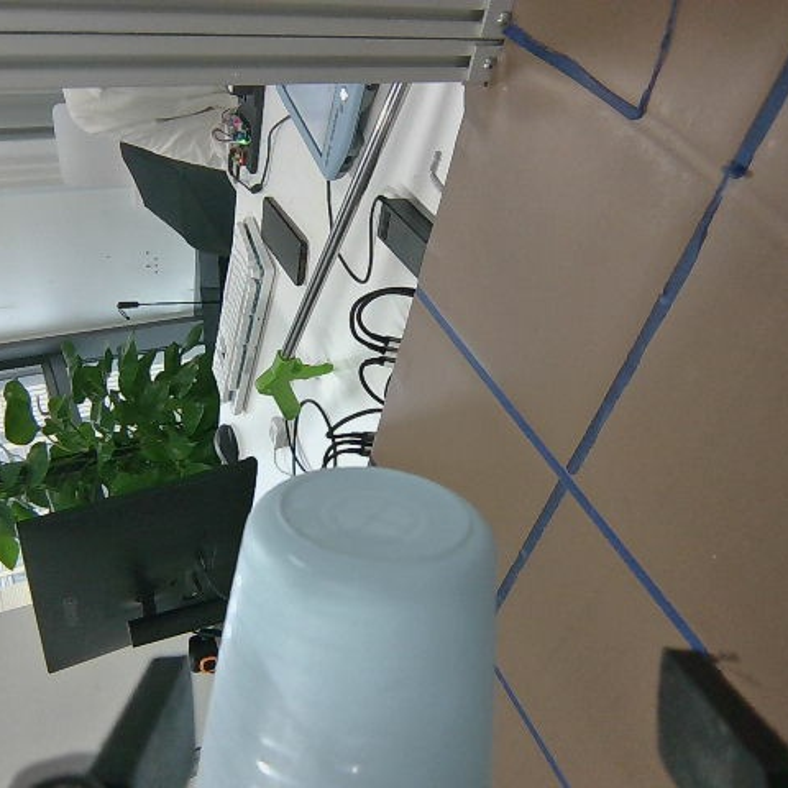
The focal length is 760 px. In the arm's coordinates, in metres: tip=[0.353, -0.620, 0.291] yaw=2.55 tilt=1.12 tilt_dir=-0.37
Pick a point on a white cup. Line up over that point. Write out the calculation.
White cup: at (358, 649)
Where the gripper would land: (420, 668)
Offset right in the image ~ 0.001 m
Offset up in the image ~ 0.010 m
Image right, in the arm's axes = (cos(yaw), sin(yaw)) = (cos(2.55), sin(2.55)) = (-0.830, 0.558)
Image up, in the arm's axes = (-sin(yaw), cos(yaw)) = (-0.558, -0.830)
Move = offset right * image right + offset up * image up = 0.001 * (-0.830, 0.558) + 0.010 * (-0.558, -0.830) = (-0.006, -0.008) m
Target = tip + move = (0.353, -0.620) + (-0.006, -0.008) = (0.347, -0.628) m
Distance to move = sqrt((-0.006)**2 + (-0.008)**2) = 0.010 m
Already lined up (within 0.02 m)? 0.010 < 0.02, so yes
